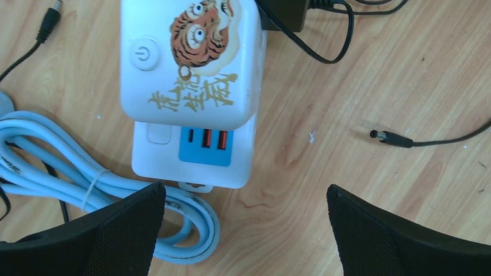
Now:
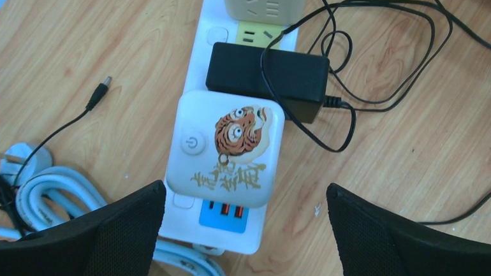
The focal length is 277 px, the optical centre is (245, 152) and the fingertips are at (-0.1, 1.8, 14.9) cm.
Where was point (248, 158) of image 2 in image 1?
[214, 67]
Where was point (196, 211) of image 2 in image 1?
[175, 146]
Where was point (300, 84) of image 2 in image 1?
out of view
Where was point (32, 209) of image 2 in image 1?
out of view
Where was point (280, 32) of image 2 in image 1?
out of view
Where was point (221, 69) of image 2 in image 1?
out of view
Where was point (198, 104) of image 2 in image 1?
[145, 4]
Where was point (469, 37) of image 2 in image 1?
out of view
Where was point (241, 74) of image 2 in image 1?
out of view
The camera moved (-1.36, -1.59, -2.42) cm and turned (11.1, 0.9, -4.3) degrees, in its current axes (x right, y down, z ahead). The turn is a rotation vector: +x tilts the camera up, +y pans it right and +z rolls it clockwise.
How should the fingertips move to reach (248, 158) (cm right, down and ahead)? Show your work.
Match in image 1: (214, 67)
Lens distortion: small
Corrected for the turn = (214, 67) rotated by (-11.1, -0.9, 4.3) degrees = (215, 121)
Disparity in y = 121 − 158 = -37 px
Pixels from centre = 121 − 152 = -31 px
Depth = (focal length × move down − pixels from centre × move ahead) / disparity = (277 × (-1.59) − (-31) × (-2.42)) / (-37) = (-440.43 − 75.02) / (-37) = -515.45 / (-37) = 13.9 cm
Right of the camera = (x − centre x) × depth / focal length = (248 − 245) × 13.9 / 277 = 0.2 cm
Down from the camera = (y − centre y) × depth / focal length = (158 − 152) × 13.9 / 277 = 0.3 cm
From the fingertips = (right, down, depth) − fingertips = (0.2, 0.3, 13.9) − (-0.1, 1.8, 14.9) = (0.3, -1.5, -1.0) cm
Between the fingers? maybe
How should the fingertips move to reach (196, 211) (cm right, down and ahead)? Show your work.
Match in image 1: (175, 146)
Lens distortion: small
Corrected for the turn = (175, 146) rotated by (-11.1, -0.9, 4.3) degrees = (168, 195)
Disparity in x = 168 − 196 = -28 px
Pixels from centre = 168 − 245 = -77 px
Depth = (focal length × move right − pixels from centre × move ahead) / disparity = (277 × (-1.36) − (-77) × (-2.42)) / (-28) = (-376.72 − 186.34) / (-28) = -563.06 / (-28) = 20.1 cm
Right of the camera = (x − centre x) × depth / focal length = (196 − 245) × 20.1 / 277 = -3.6 cm
Down from the camera = (y − centre y) × depth / focal length = (211 − 152) × 20.1 / 277 = 4.3 cm
From the fingertips = (right, down, depth) − fingertips = (-3.6, 4.3, 20.1) − (-0.1, 1.8, 14.9) = (-3.5, 2.5, 5.2) cm
Between the fingers? no
